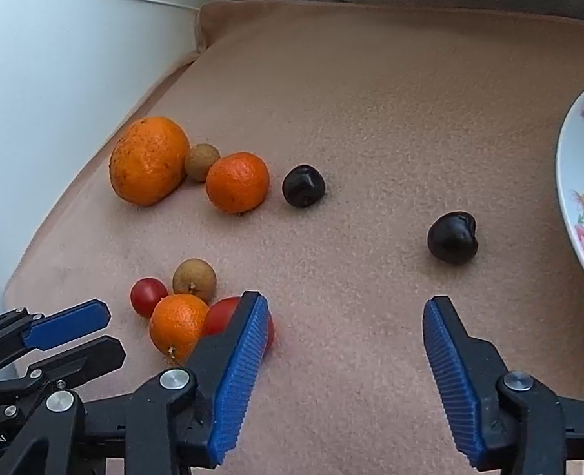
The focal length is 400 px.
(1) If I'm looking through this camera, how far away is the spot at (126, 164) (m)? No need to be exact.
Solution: The depth is 0.27 m.
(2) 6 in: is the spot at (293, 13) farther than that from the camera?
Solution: yes
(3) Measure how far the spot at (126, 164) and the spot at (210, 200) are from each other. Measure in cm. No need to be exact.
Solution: The distance is about 7 cm.
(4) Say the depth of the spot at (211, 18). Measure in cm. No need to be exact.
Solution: Its depth is about 41 cm.
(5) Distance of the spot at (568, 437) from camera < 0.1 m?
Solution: yes
